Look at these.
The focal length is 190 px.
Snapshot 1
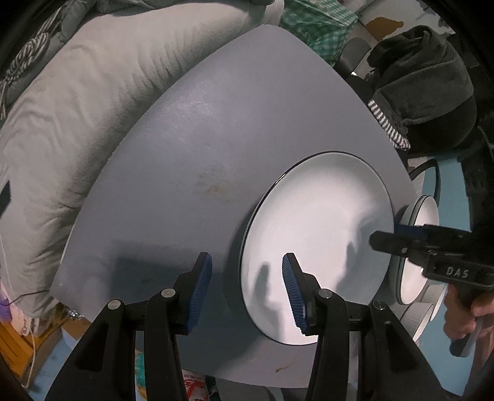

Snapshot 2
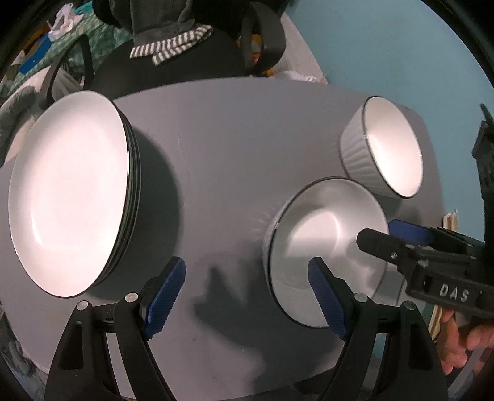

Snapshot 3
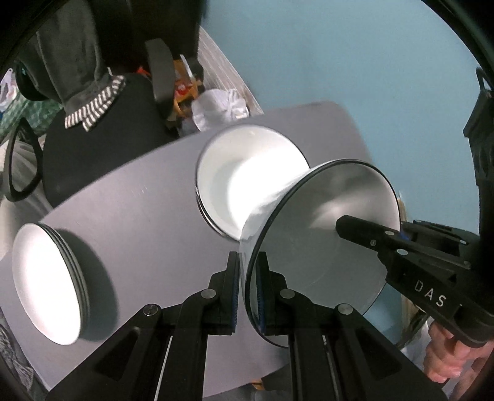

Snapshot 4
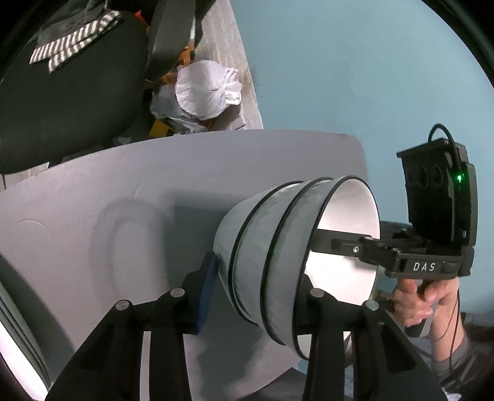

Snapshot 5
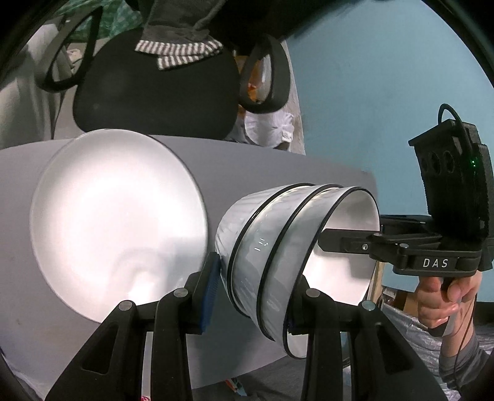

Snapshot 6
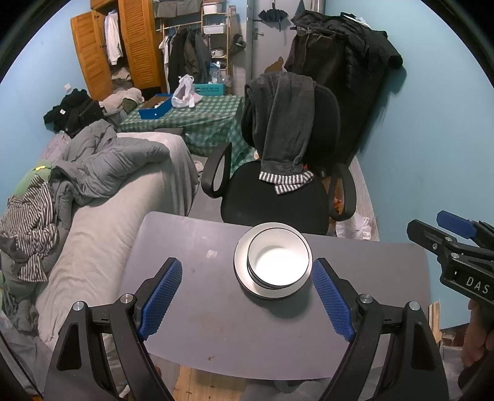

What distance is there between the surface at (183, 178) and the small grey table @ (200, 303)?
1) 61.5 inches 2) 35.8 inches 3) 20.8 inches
2)
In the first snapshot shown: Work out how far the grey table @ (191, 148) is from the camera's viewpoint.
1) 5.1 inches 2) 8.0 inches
1)
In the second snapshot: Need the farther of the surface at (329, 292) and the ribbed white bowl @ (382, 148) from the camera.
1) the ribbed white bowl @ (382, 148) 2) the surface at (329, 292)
1)
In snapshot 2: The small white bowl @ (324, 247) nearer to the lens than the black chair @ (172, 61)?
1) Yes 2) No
1)
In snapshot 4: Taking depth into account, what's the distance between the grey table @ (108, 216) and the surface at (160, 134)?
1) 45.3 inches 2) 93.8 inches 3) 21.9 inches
3)
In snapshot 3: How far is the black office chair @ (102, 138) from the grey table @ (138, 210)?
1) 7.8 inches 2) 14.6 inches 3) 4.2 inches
2)
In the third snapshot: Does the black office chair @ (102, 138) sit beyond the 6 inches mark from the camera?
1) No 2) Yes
2)
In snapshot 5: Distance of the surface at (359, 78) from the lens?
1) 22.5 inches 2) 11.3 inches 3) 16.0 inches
3)
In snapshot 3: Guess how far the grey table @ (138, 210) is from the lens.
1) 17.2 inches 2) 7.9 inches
2)
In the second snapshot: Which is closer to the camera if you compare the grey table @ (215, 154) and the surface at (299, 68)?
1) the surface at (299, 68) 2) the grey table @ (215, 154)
2)
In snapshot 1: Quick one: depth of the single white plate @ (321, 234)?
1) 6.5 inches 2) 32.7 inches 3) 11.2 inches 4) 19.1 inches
1)
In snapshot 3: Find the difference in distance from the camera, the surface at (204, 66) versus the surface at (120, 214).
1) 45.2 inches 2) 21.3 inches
2)
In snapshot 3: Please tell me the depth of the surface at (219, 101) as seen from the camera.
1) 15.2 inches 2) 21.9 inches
2)
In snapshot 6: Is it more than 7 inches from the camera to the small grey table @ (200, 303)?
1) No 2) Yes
2)
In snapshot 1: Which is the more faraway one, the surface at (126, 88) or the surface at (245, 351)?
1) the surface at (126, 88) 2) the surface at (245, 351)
1)
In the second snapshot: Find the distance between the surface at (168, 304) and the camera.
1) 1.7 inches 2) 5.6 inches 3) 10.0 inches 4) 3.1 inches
4)
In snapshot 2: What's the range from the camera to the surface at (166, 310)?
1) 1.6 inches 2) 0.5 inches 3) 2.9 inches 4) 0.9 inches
3)
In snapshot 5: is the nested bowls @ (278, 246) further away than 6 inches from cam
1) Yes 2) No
2)
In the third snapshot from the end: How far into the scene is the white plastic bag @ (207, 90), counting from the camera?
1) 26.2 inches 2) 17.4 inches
2)
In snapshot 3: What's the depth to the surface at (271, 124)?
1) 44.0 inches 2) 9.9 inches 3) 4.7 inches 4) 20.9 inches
2)
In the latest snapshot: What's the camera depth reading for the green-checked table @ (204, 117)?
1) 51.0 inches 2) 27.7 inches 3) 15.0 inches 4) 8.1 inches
1)
